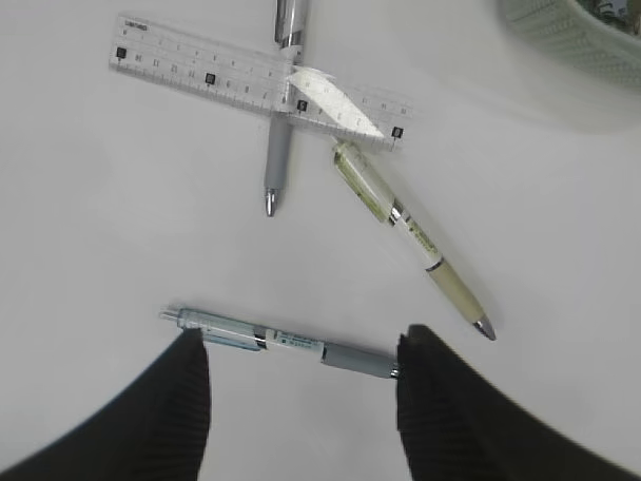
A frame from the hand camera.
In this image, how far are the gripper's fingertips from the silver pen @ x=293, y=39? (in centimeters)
18.4
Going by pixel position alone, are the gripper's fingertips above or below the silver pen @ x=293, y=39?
below
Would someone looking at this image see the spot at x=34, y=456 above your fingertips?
no
